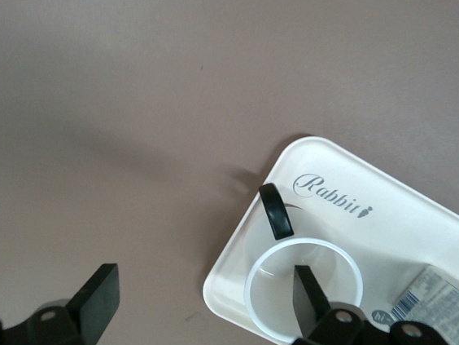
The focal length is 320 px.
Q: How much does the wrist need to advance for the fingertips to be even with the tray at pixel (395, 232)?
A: 16.7cm.
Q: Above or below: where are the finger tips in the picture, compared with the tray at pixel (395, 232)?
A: Below.
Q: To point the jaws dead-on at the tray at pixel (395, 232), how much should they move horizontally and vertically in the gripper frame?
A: Right 19.1cm; down 2.4cm.
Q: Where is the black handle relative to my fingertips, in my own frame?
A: Right 4.8cm; up 2.4cm; forward 9.3cm.
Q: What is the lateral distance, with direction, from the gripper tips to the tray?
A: Right 19.1cm.
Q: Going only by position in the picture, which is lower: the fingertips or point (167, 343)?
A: Point (167, 343).
